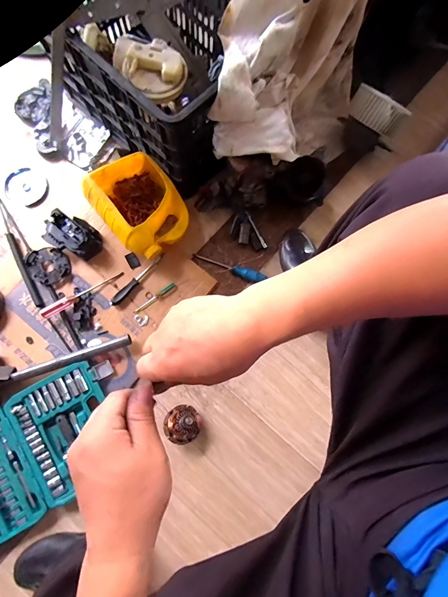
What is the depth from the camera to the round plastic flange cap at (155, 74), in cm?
58.6
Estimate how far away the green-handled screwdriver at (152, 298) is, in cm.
74.7
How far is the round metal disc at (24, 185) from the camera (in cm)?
79.3
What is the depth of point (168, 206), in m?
0.67
